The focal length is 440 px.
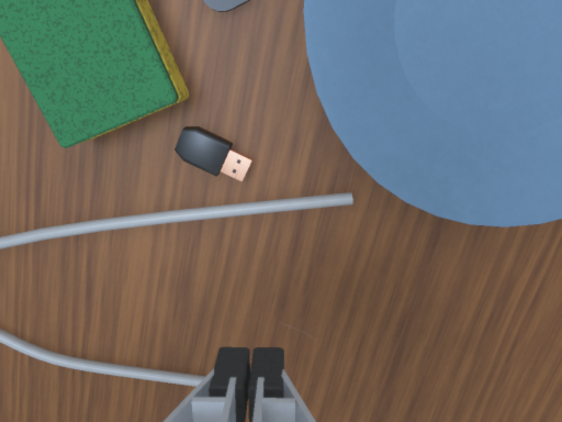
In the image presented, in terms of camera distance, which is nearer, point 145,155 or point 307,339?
point 145,155

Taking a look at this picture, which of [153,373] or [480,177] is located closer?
[480,177]

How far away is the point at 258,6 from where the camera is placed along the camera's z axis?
198mm

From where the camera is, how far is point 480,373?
0.256m

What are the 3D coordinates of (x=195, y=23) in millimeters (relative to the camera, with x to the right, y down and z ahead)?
(-39, -85, 200)

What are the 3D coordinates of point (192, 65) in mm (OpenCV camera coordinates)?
(-41, -68, 206)

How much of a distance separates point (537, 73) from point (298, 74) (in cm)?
10.9

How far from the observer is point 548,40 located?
19.6 cm

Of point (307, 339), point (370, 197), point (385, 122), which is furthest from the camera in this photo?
point (307, 339)

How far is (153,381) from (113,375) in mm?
23

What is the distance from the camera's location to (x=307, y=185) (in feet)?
0.731

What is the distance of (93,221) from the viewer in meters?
0.226

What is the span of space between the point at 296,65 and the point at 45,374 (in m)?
0.227

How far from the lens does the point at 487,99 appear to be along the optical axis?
8.06 inches

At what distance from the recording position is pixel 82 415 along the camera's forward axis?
27.0cm

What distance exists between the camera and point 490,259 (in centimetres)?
23.4

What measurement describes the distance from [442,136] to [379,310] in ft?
0.327
